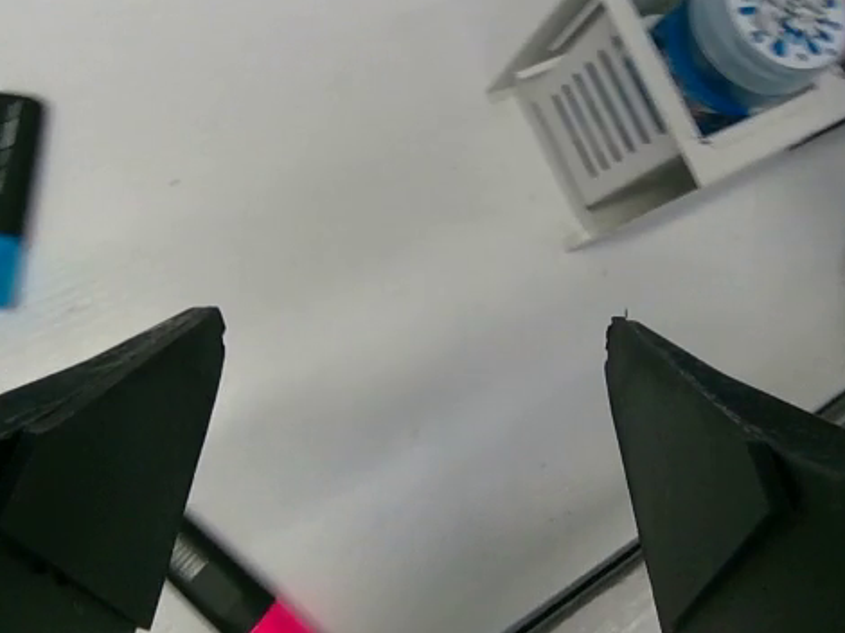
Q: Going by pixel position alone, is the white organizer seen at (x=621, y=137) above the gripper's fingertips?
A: yep
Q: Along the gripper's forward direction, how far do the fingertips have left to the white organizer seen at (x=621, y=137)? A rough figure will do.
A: 182 millimeters
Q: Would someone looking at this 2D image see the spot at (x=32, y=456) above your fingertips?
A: nope
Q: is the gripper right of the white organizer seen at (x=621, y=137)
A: nope
